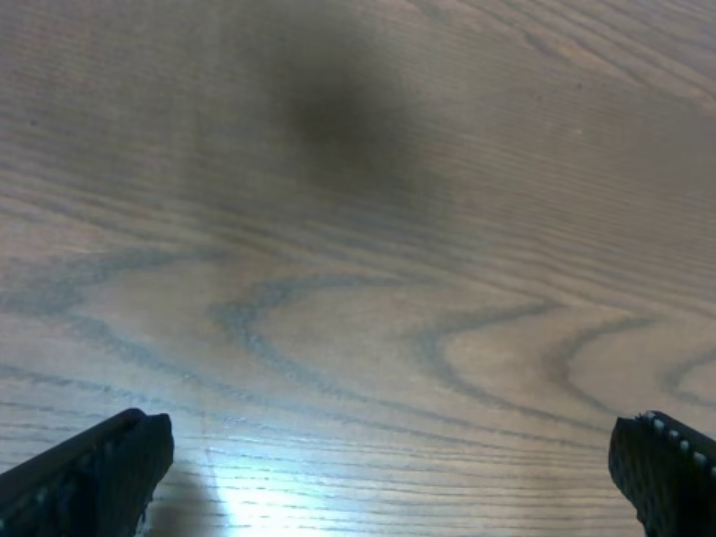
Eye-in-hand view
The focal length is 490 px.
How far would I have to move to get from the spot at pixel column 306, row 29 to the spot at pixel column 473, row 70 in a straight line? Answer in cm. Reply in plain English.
The distance is about 11.4 centimeters.
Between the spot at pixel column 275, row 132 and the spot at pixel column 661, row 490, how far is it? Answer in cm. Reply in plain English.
Roughly 26.2 centimeters in a straight line.
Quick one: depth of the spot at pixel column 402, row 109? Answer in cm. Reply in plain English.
I'd say 31.0 centimeters.
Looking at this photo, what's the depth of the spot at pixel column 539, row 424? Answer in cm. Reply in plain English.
It's 30.6 centimeters away.
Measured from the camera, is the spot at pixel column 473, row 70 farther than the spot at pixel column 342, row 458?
yes
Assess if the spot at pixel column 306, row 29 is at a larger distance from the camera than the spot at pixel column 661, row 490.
yes
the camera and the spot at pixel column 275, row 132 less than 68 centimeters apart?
yes
